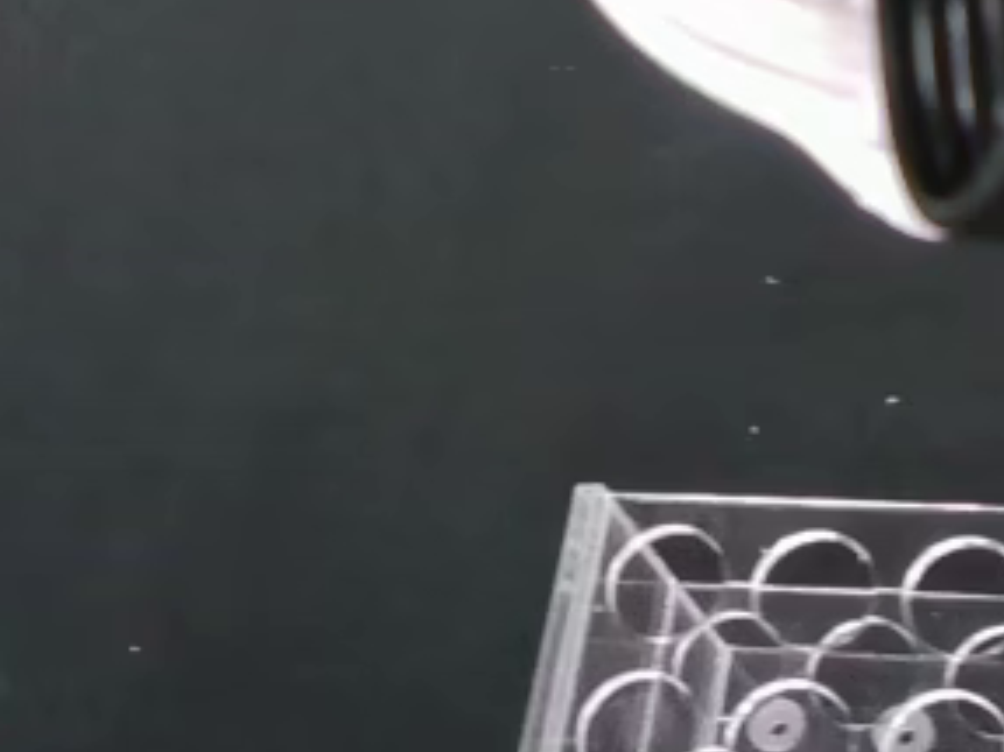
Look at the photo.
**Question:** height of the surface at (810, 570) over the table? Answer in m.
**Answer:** 0.034 metres.

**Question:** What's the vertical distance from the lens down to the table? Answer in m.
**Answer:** 0.361 metres.

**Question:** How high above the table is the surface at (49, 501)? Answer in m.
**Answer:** 0.000 metres.

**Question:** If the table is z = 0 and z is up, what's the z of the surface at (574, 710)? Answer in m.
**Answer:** 0.071 metres.

